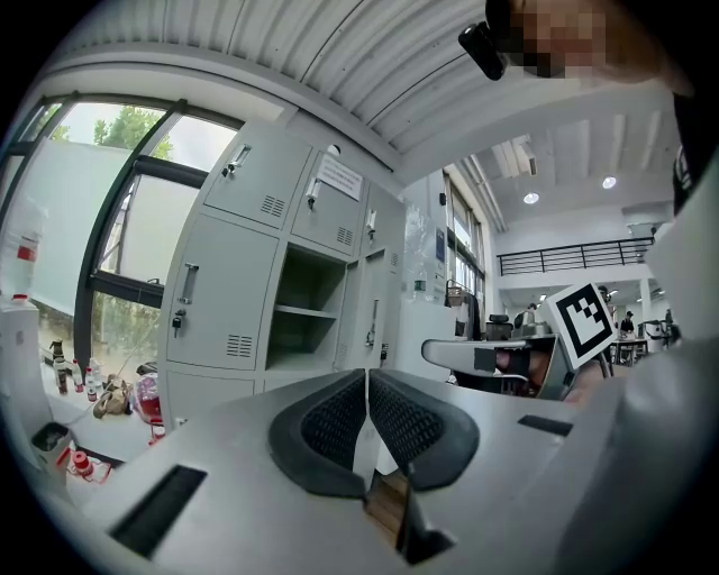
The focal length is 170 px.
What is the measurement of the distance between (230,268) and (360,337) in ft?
1.389

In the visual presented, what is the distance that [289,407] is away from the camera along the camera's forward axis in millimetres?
63

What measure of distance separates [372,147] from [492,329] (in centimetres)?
319.4

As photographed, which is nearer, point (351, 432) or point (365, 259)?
point (351, 432)

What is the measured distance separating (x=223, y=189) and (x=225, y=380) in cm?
56.5

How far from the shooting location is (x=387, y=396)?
0.086 metres

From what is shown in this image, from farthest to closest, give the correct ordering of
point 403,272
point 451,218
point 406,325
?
point 451,218 > point 403,272 > point 406,325

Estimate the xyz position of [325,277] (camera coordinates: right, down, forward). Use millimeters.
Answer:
(-183, -46, 841)

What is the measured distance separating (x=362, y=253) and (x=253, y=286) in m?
0.439

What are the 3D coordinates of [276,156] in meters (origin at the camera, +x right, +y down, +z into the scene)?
(-0.308, -0.477, 0.490)

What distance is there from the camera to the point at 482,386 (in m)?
0.148

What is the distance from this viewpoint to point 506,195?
13.432 feet

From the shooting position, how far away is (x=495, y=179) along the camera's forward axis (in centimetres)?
368.9

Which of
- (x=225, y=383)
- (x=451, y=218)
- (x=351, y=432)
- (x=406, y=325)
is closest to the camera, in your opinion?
(x=351, y=432)

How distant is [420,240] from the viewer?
1066 mm

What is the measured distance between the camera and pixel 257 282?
1.502ft

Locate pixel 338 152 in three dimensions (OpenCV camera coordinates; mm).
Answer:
(-111, -657, 693)

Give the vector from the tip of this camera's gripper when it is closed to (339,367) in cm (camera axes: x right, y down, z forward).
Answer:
(-8.7, 23.9, 46.6)

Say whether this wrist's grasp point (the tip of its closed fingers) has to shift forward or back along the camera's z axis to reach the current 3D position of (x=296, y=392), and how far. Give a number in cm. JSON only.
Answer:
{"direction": "back", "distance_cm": 3.5}

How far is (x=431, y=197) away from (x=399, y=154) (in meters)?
0.895

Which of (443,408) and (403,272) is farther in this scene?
(403,272)

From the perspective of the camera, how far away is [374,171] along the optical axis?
146.5 cm

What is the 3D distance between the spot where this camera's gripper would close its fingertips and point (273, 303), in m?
0.464

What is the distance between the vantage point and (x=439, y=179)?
8.117ft

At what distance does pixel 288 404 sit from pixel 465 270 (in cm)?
439.1

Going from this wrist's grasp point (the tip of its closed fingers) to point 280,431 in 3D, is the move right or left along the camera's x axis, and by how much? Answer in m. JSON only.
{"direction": "left", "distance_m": 0.037}
